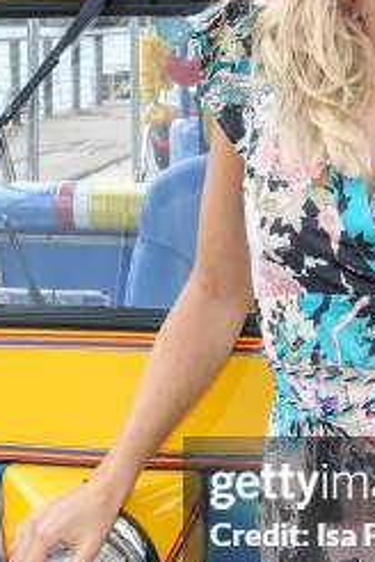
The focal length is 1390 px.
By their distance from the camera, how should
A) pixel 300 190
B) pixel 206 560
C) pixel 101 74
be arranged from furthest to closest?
pixel 101 74 → pixel 206 560 → pixel 300 190

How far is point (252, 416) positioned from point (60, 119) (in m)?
0.98

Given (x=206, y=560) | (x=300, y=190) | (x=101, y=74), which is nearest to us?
(x=300, y=190)

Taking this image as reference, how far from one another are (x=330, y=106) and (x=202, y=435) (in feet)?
2.69

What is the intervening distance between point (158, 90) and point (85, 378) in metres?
0.74

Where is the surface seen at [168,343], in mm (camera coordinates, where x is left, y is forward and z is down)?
(27, 1938, 87)

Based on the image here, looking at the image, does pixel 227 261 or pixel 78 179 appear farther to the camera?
pixel 78 179

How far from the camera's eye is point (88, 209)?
9.36ft

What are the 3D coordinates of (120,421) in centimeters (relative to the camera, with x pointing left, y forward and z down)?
(11, 238, 24)

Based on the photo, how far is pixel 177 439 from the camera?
2.37 m

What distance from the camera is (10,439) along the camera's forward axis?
2396mm

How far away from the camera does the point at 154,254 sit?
2.63 metres

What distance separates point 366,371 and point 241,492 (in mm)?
682

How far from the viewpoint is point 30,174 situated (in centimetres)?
300

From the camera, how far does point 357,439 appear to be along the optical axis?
1.74m

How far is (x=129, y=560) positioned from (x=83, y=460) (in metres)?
0.21

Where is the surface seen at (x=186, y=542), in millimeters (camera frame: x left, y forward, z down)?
(1, 2316, 435)

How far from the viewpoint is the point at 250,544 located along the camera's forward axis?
2.32m

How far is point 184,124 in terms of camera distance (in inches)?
114

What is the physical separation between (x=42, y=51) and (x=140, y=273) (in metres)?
0.48

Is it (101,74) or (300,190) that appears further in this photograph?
(101,74)

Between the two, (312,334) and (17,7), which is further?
(17,7)

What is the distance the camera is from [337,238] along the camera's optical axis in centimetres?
168
